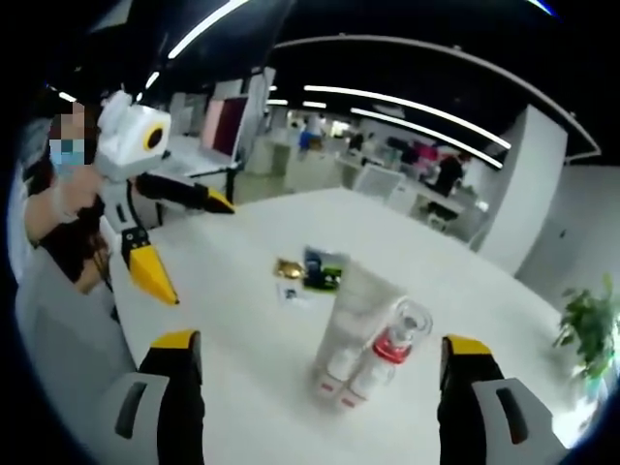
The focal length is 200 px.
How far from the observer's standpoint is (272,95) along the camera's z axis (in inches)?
143.55

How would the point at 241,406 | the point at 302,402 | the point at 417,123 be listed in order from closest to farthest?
the point at 241,406, the point at 302,402, the point at 417,123

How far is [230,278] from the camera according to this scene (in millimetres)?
375

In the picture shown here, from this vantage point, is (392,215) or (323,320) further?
(392,215)

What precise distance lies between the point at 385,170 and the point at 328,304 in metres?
1.67

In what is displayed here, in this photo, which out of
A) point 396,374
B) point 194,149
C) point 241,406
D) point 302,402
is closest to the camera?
point 241,406

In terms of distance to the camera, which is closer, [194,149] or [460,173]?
[194,149]

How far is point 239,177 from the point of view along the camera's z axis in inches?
131.08

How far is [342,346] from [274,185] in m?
3.40

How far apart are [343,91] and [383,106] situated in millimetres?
873

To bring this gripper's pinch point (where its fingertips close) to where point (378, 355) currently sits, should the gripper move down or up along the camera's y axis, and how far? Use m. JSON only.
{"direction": "down", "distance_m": 0.052}

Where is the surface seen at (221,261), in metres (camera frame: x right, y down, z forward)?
(-0.217, 0.040, 0.411)

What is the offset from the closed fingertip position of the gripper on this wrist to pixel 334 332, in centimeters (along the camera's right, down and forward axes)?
(0.3, 4.1, 7.8)

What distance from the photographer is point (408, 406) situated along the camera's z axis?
0.21m

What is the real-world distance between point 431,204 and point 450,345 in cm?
257.9

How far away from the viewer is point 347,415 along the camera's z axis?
7.91 inches

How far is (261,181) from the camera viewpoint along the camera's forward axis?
3367mm

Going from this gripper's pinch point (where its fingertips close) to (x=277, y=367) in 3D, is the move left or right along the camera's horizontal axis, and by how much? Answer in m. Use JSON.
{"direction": "left", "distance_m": 0.072}

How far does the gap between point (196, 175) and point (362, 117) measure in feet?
13.43

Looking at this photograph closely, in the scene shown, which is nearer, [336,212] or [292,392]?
[292,392]

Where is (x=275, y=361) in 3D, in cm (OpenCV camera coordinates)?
(-6.5, 17.0, 25.5)

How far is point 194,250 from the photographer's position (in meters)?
0.41

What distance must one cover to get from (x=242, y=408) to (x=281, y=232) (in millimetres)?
464

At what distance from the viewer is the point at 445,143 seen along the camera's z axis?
3220 mm

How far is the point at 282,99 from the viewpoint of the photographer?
370.9 cm

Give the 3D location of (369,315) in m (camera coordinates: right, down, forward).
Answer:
(0.045, 0.067, 0.180)

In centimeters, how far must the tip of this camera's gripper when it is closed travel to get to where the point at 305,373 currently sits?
18.1
